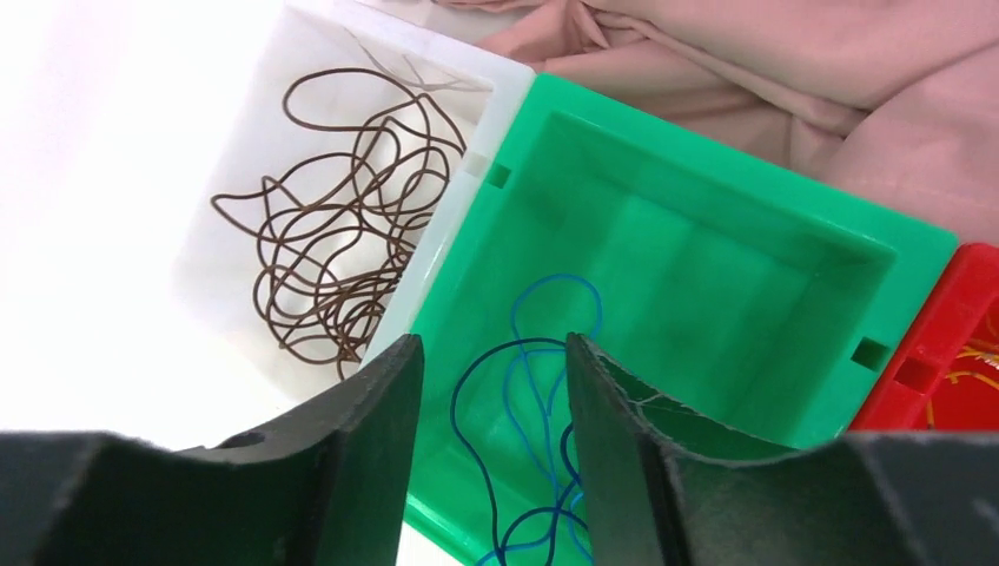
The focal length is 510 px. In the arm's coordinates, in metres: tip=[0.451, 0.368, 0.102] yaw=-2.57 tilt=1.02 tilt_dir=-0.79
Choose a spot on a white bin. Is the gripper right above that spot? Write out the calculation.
White bin: pixel (331, 34)
Where the gripper would land: (552, 338)
Error right in the picture: about -0.077 m
Error up in the picture: about 0.123 m
Picture right, in the arm's axes = (cos(yaw), sin(yaw)) = (cos(-2.57), sin(-2.57)) = (-0.841, -0.541)
Picture up, in the arm's axes = (-sin(yaw), cos(yaw)) = (0.541, -0.841)
Move = error right * picture right + error up * picture up = -0.077 * (-0.841, -0.541) + 0.123 * (0.541, -0.841) = (0.131, -0.062) m
Target = tip + move = (0.451, 0.368) + (0.131, -0.062) = (0.582, 0.306) m
Length of the move = sqrt(0.131^2 + (-0.062)^2) = 0.145 m
Lined up (within 0.02 m)? 0.145 >= 0.02, so no
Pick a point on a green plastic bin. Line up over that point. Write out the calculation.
Green plastic bin: pixel (761, 276)
Where the gripper would land: (552, 338)
Error right in the picture: about 0.086 m
Error up in the picture: about 0.026 m
Picture right, in the arm's axes = (cos(yaw), sin(yaw)) = (cos(-2.57), sin(-2.57)) = (-0.841, -0.541)
Picture up, in the arm's axes = (-sin(yaw), cos(yaw)) = (0.541, -0.841)
Move = error right * picture right + error up * picture up = 0.086 * (-0.841, -0.541) + 0.026 * (0.541, -0.841) = (-0.058, -0.068) m
Target = tip + move = (0.451, 0.368) + (-0.058, -0.068) = (0.393, 0.300) m
Length of the move = sqrt((-0.058)^2 + (-0.068)^2) = 0.089 m
Lined up already (within 0.02 m)? 0.089 >= 0.02, so no
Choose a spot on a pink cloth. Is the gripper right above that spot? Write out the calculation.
Pink cloth: pixel (844, 87)
Where the gripper would land: (552, 338)
Error right in the picture: about 0.104 m
Error up in the picture: about 0.080 m
Picture right, in the arm's axes = (cos(yaw), sin(yaw)) = (cos(-2.57), sin(-2.57)) = (-0.841, -0.541)
Picture up, in the arm's axes = (-sin(yaw), cos(yaw)) = (0.541, -0.841)
Move = error right * picture right + error up * picture up = 0.104 * (-0.841, -0.541) + 0.080 * (0.541, -0.841) = (-0.044, -0.124) m
Target = tip + move = (0.451, 0.368) + (-0.044, -0.124) = (0.407, 0.244) m
Length of the move = sqrt((-0.044)^2 + (-0.124)^2) = 0.132 m
Lined up (within 0.02 m)? 0.132 >= 0.02, so no
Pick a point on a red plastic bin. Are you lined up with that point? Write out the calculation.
Red plastic bin: pixel (956, 339)
Where the gripper would land: (552, 338)
Error right in the picture: about 0.115 m
Error up in the picture: about 0.002 m
Picture right, in the arm's axes = (cos(yaw), sin(yaw)) = (cos(-2.57), sin(-2.57)) = (-0.841, -0.541)
Picture up, in the arm's axes = (-sin(yaw), cos(yaw)) = (0.541, -0.841)
Move = error right * picture right + error up * picture up = 0.115 * (-0.841, -0.541) + 0.002 * (0.541, -0.841) = (-0.096, -0.064) m
Target = tip + move = (0.451, 0.368) + (-0.096, -0.064) = (0.355, 0.304) m
Length of the move = sqrt((-0.096)^2 + (-0.064)^2) = 0.115 m
Lined up (within 0.02 m)? 0.115 >= 0.02, so no
